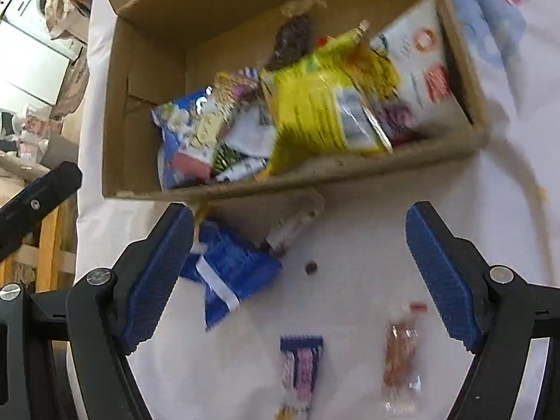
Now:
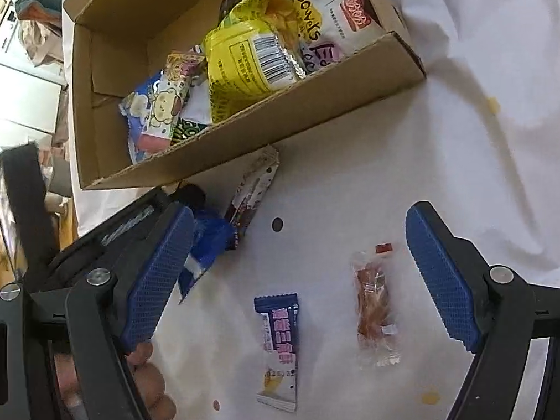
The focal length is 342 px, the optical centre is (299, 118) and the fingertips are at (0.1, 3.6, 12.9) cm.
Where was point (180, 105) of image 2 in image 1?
[225, 130]
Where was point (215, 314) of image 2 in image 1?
[234, 344]
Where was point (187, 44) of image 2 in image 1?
[236, 64]
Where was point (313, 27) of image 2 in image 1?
[389, 87]
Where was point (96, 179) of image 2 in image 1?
[122, 190]
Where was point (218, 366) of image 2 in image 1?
[226, 392]
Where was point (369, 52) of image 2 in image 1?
[453, 138]
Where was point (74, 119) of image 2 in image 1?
[102, 118]
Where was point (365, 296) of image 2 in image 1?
[393, 349]
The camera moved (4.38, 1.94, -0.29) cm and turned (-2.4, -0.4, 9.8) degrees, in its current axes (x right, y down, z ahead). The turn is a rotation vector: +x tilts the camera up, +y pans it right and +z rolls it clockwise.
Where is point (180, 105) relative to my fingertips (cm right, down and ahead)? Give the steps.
Same point in image 1: (225, 130)
Lens distortion: too large to triangulate
Depth: about 27.3 cm
Right of the camera: about -9.9 cm
Down from the camera: about -1.1 cm
From the fingertips = (right, down, depth) - fingertips = (-9.9, -1.1, 27.3) - (0.1, 3.6, 12.9) = (-10.0, -4.7, 14.4) cm
Between the fingers? no
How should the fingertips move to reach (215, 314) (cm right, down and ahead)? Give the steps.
Same point in image 1: (234, 344)
Lens distortion: too large to triangulate
Depth: about 24.1 cm
Right of the camera: about -6.8 cm
Down from the camera: about 16.0 cm
From the fingertips = (right, down, depth) - fingertips = (-6.8, 16.0, 24.1) - (0.1, 3.6, 12.9) = (-6.9, 12.4, 11.2) cm
Between the fingers? no
